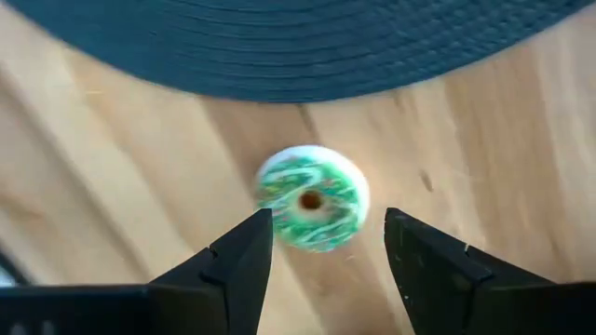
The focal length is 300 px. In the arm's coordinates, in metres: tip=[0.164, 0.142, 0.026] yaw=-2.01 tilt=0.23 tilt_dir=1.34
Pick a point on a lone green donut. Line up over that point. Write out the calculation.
Lone green donut: pixel (312, 197)
Where the gripper would land: (339, 195)
Offset right in the picture: about -0.012 m
Offset up in the picture: about -0.005 m
Picture right, in the arm's axes = (cos(yaw), sin(yaw)) = (cos(-2.01), sin(-2.01)) = (-0.425, -0.905)
Picture up, in the arm's axes = (-sin(yaw), cos(yaw)) = (0.905, -0.425)
Move = offset right * picture right + offset up * picture up = -0.012 * (-0.425, -0.905) + (-0.005) * (0.905, -0.425) = (0.001, 0.013) m
Target = tip + move = (0.164, 0.142) + (0.001, 0.013) = (0.165, 0.155) m
Length of the move = sqrt(0.001^2 + 0.013^2) = 0.013 m
Lined up before moving (within 0.02 m)? 0.013 < 0.02, so yes
